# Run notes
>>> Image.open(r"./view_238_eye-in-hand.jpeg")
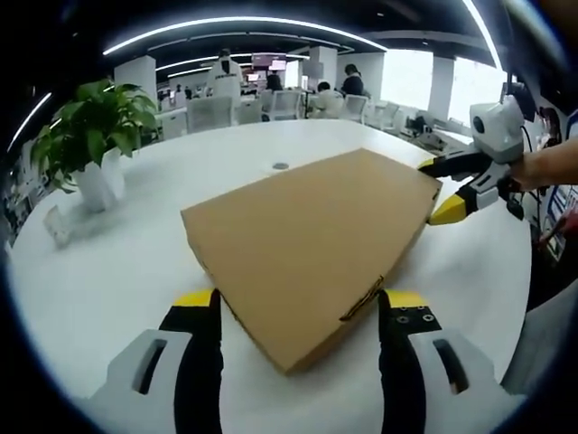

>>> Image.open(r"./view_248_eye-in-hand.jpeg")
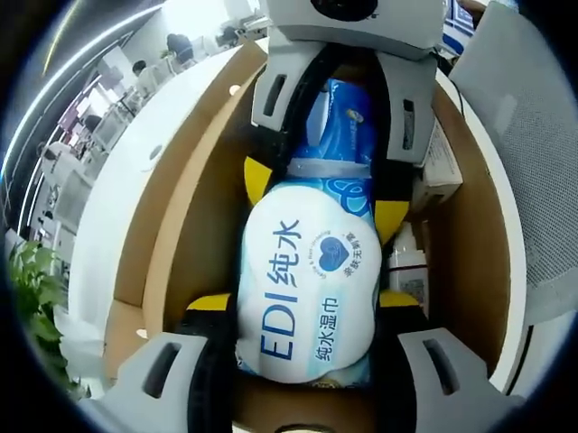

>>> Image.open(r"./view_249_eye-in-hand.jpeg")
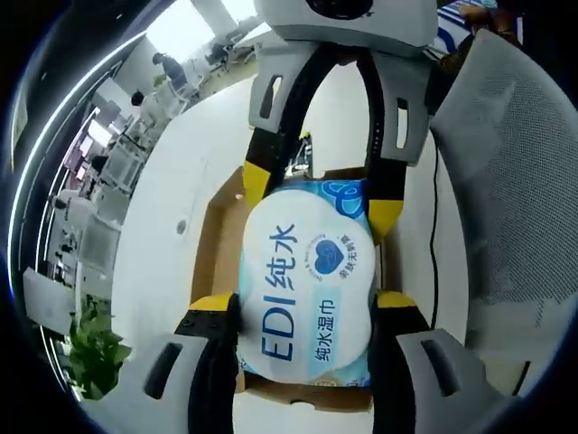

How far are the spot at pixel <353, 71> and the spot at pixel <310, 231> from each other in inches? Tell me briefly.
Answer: 22.9 inches or so.
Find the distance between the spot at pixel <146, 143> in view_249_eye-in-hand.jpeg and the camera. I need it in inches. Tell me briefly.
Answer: The depth is 92.6 inches.
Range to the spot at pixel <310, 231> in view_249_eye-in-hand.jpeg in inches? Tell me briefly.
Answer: Close to 3.9 inches.
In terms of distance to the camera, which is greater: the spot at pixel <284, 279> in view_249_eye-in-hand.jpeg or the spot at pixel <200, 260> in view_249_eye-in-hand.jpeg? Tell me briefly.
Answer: The spot at pixel <200, 260> in view_249_eye-in-hand.jpeg is the more distant one.
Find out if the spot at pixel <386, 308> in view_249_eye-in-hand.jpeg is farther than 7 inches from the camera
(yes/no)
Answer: no
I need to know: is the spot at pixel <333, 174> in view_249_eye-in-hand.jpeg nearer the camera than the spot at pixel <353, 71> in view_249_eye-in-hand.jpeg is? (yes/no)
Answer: yes
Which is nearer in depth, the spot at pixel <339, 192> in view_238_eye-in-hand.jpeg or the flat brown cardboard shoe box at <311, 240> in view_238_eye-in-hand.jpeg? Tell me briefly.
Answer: The flat brown cardboard shoe box at <311, 240> in view_238_eye-in-hand.jpeg is the nearer one.
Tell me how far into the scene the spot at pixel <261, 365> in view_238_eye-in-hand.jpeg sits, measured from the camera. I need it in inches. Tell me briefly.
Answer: The spot at pixel <261, 365> in view_238_eye-in-hand.jpeg sits about 4.9 inches away.
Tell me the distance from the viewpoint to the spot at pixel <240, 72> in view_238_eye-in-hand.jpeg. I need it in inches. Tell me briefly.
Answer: 81.7 inches from the camera.
